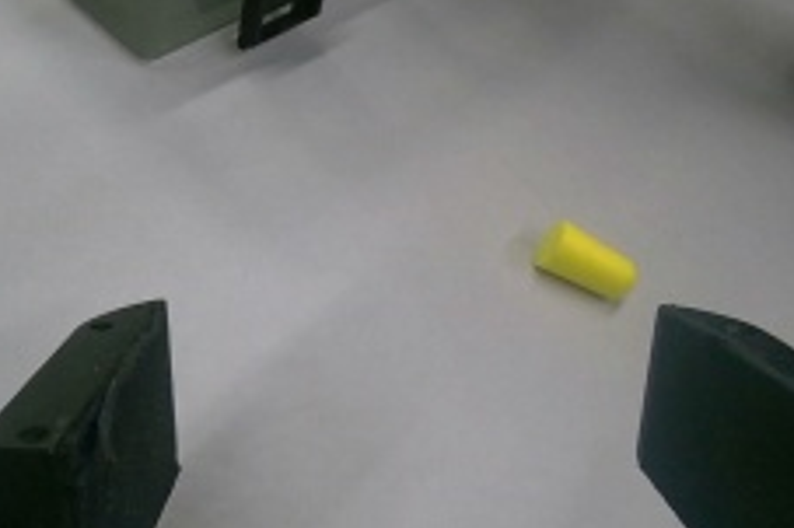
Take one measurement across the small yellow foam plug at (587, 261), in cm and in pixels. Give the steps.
Actual size ≈ 2.5 cm
Opposite edges: (542, 239), (632, 284)
Size in the image = √((632 - 542)² + (284 - 239)²) = 101 px
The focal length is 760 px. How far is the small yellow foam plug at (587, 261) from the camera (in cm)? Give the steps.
Depth = focal length × actual size / size in the image = 760 × 2.5 / 101 = 18.8 cm
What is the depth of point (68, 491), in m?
0.066
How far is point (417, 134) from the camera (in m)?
0.200
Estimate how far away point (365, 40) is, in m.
0.213
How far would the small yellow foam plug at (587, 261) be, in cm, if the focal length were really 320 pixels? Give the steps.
Depth = focal length × actual size / size in the image = 320 × 2.5 / 101 = 7.9 cm
